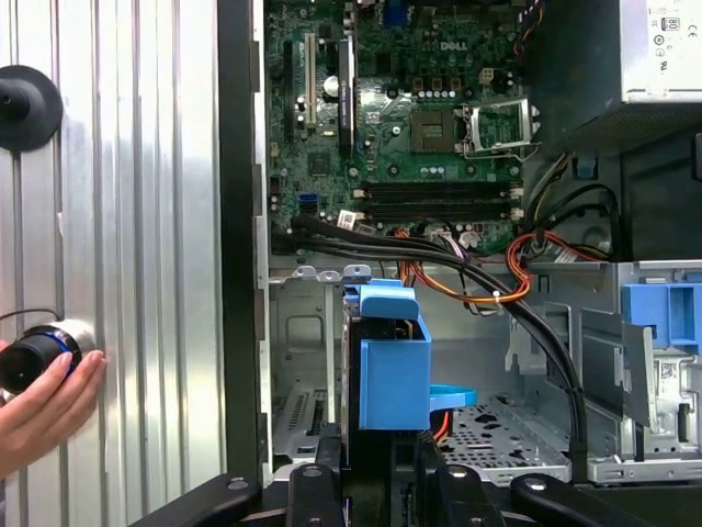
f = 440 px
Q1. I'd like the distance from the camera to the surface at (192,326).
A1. The surface at (192,326) sits about 42.9cm away.

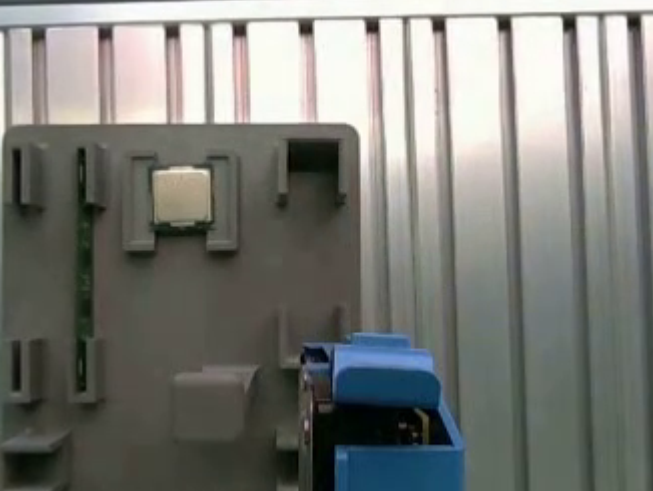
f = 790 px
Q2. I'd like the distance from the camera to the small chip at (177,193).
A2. The small chip at (177,193) sits about 44.6cm away.

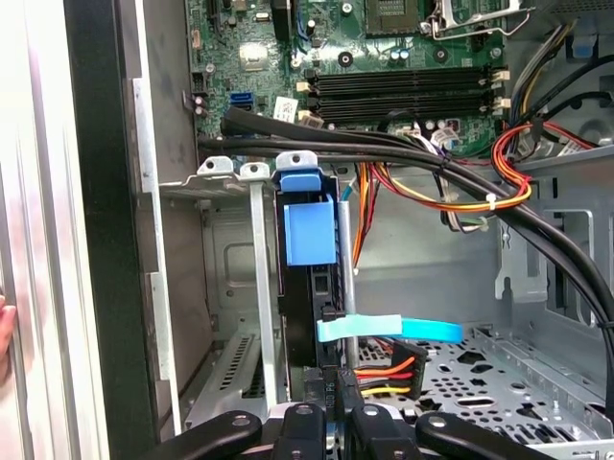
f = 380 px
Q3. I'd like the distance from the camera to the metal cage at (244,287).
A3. The metal cage at (244,287) sits about 31.8cm away.

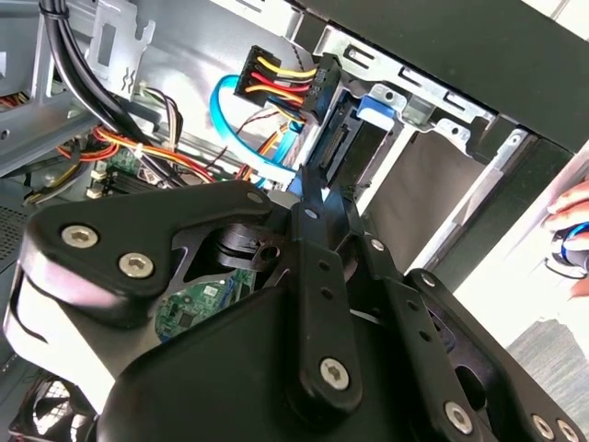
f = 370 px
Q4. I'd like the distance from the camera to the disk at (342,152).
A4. The disk at (342,152) sits about 18.1cm away.

